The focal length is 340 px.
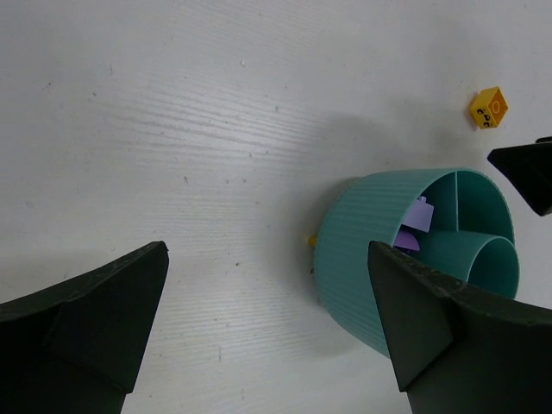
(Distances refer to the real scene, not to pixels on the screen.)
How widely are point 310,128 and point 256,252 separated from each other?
0.11m

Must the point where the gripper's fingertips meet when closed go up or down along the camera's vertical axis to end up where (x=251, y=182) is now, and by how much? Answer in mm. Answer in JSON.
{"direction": "up", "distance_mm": 38}

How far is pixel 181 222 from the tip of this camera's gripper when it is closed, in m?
0.10

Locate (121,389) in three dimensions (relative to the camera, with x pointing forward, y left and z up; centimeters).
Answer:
(10.8, 5.1, -5.7)

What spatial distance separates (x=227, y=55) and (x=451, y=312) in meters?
0.22

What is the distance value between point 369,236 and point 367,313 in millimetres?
47

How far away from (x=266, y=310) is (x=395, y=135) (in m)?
0.20

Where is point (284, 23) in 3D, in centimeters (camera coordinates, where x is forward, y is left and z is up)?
(25.7, -0.4, 14.4)

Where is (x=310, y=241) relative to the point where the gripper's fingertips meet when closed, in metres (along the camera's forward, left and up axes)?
(0.134, -0.032, -0.009)

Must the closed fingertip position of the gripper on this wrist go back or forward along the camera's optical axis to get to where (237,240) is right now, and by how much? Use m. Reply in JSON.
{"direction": "forward", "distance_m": 0.103}

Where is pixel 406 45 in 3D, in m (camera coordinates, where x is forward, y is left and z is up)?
(0.322, -0.124, 0.160)

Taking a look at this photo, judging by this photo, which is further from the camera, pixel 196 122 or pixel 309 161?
pixel 309 161

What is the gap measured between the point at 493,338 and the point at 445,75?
14.27 inches

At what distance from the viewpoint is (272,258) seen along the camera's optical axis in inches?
10.59

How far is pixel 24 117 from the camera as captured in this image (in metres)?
0.18

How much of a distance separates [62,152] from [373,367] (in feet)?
1.07

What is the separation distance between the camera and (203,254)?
0.24 m

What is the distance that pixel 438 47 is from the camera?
13.61 inches

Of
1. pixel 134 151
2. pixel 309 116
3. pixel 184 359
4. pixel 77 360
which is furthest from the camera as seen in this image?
pixel 309 116

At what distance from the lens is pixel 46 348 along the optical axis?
74 mm

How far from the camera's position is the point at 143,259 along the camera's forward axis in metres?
0.13

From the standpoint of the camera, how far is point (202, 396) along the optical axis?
9.81 inches

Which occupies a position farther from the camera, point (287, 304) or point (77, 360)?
point (287, 304)

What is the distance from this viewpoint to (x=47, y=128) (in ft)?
0.62

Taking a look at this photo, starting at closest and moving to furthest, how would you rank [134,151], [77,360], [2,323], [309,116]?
[2,323]
[77,360]
[134,151]
[309,116]

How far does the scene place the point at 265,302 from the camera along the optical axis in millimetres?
269

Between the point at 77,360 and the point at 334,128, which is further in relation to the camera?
the point at 334,128
